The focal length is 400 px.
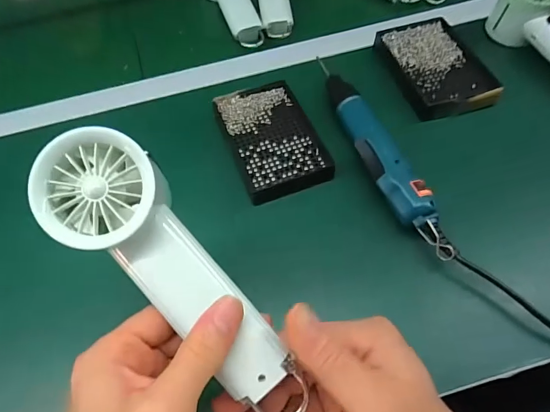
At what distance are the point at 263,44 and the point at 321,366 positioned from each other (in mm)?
448

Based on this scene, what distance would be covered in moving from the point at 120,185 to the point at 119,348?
0.286ft

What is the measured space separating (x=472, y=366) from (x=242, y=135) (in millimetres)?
384

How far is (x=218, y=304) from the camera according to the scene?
0.206 meters

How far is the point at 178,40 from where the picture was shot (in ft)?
1.807

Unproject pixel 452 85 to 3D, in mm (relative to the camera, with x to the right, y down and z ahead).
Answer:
(199, -135, 460)

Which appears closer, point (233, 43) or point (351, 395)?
point (351, 395)

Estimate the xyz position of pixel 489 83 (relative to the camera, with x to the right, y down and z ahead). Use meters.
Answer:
(0.236, -0.135, 0.456)

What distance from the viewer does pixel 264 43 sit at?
535mm

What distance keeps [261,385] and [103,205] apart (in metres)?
0.127

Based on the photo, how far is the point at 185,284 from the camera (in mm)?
218

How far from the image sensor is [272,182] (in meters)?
0.395

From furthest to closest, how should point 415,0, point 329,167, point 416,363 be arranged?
point 415,0, point 329,167, point 416,363

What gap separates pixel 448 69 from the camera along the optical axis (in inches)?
18.59

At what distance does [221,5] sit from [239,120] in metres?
0.223

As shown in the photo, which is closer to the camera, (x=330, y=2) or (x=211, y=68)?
(x=211, y=68)

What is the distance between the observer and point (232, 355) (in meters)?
0.212

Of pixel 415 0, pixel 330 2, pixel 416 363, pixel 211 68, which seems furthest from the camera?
pixel 330 2

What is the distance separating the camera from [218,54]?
0.544 meters

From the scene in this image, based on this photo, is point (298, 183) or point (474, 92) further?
point (474, 92)

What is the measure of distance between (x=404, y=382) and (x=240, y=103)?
33.6 centimetres

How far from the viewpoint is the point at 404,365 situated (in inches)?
8.37

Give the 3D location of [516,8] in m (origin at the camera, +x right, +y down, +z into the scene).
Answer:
(0.280, -0.230, 0.483)
